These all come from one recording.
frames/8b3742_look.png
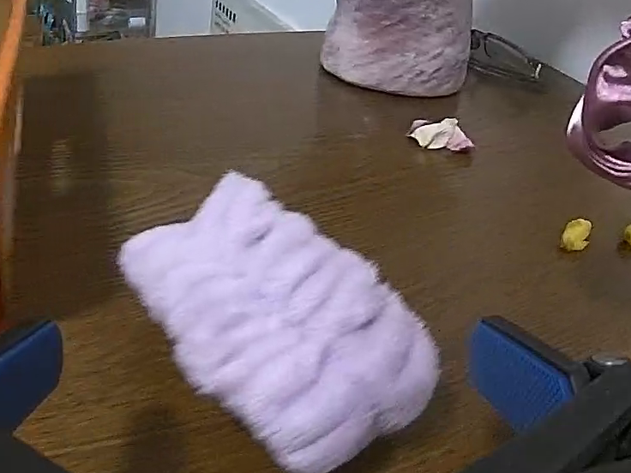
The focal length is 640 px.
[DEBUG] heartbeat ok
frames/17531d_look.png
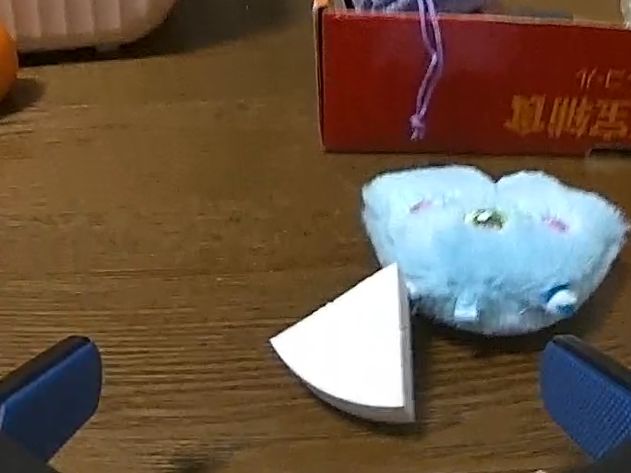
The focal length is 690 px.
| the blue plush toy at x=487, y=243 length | 85 mm |
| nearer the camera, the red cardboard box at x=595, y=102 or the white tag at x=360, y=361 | The white tag |
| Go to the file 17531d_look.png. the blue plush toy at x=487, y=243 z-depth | 205 mm |
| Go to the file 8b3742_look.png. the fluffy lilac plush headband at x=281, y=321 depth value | 162 mm |
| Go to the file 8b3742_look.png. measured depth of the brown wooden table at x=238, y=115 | 383 mm |
